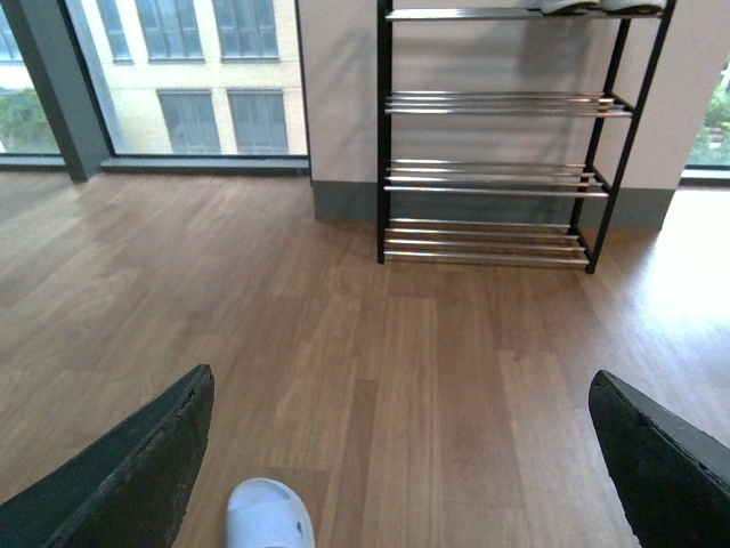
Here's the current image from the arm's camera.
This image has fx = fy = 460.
**At what distance from the camera does pixel (254, 367) appear (m)? A rough figure will do. Number only.**
0.81

**Does pixel (321, 362) or pixel (212, 193) sit farther from the camera?**
pixel (212, 193)

**depth of pixel (268, 384)
(in m) A rough figure will do. Number only.**
0.77

**Which lies at a shorter distance from the camera: pixel (96, 29) or pixel (61, 464)?**
pixel (61, 464)

